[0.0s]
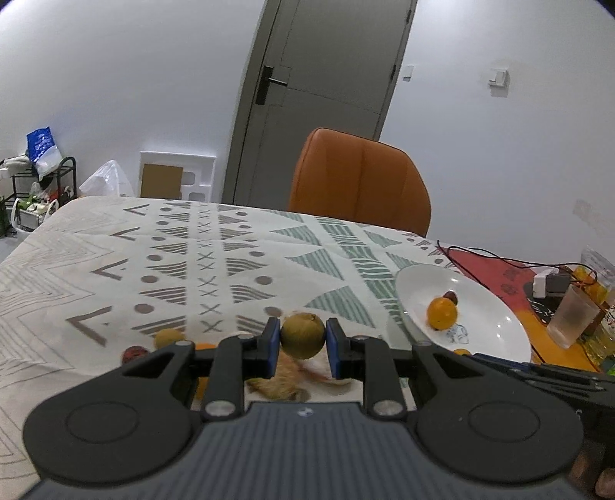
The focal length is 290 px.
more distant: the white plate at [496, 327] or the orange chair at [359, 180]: the orange chair
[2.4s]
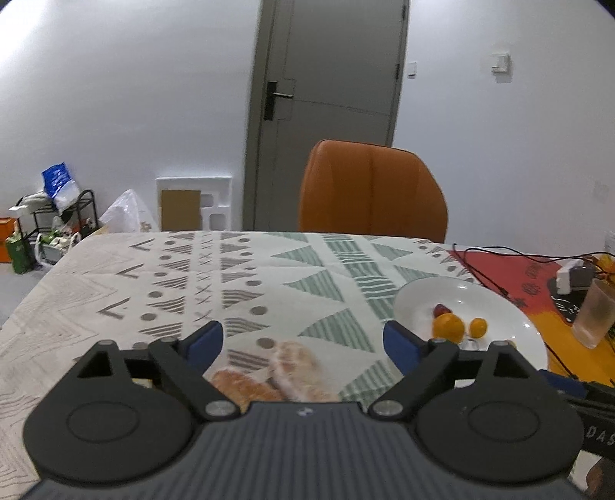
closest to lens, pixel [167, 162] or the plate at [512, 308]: the plate at [512, 308]
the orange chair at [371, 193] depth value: 79.5 centimetres
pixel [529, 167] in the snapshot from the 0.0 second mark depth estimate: 72.8 centimetres
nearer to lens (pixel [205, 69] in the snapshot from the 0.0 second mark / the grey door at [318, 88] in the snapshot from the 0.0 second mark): pixel [205, 69] in the snapshot from the 0.0 second mark
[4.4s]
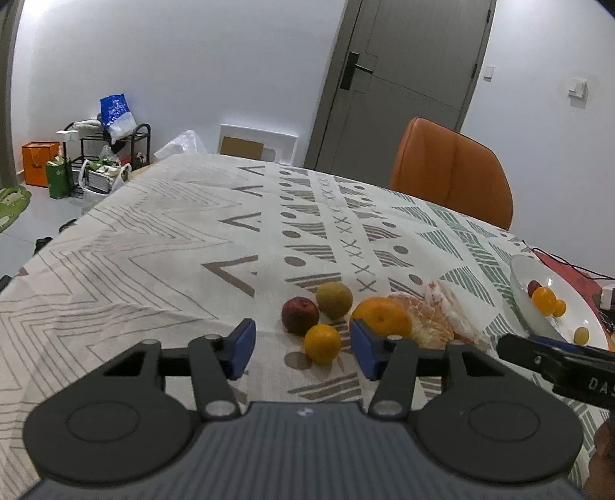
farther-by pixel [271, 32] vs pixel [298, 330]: 101.3 centimetres
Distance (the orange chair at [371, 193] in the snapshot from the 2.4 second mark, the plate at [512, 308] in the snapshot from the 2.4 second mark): 55.7 centimetres
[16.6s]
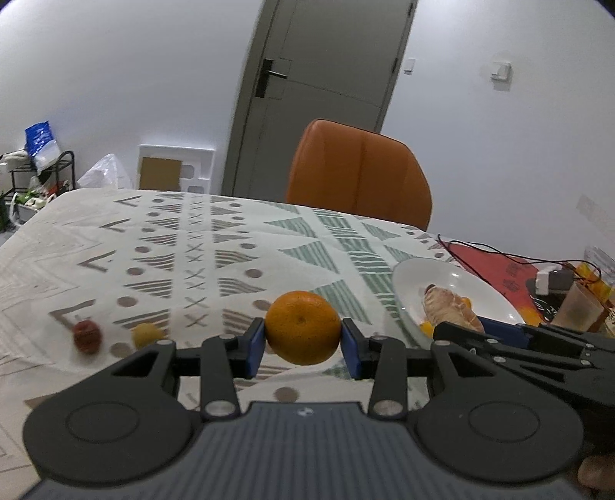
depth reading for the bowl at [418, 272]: 34.6 centimetres
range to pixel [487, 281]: 44.9 centimetres
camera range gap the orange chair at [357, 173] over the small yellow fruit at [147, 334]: 60.7 centimetres
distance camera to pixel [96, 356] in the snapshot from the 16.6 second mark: 16.4 centimetres
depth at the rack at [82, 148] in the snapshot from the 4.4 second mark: 145.7 centimetres
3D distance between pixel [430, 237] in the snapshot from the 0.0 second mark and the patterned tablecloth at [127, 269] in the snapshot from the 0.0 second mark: 125.7 centimetres
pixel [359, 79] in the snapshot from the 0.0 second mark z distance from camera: 146.4 centimetres
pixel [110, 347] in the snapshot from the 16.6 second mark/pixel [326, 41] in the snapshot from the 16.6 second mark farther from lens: pixel [326, 41] in the snapshot from the 16.6 second mark
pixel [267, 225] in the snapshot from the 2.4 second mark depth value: 177.2 centimetres
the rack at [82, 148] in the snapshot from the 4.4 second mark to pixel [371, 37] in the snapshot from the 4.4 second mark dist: 200.9 centimetres
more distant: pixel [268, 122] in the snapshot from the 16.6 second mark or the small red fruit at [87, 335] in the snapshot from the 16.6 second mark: pixel [268, 122] in the snapshot from the 16.6 second mark
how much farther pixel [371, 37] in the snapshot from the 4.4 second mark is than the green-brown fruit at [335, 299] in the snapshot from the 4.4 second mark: 100.9 centimetres
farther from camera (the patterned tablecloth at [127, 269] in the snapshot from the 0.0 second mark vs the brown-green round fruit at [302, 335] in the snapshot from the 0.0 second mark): the patterned tablecloth
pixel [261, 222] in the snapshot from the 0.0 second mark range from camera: 45.4 centimetres
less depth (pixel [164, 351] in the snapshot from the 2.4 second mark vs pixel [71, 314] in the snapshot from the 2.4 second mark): pixel [164, 351] in the snapshot from the 2.4 second mark
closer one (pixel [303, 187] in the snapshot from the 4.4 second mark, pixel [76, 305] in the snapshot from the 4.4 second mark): pixel [76, 305] in the snapshot from the 4.4 second mark
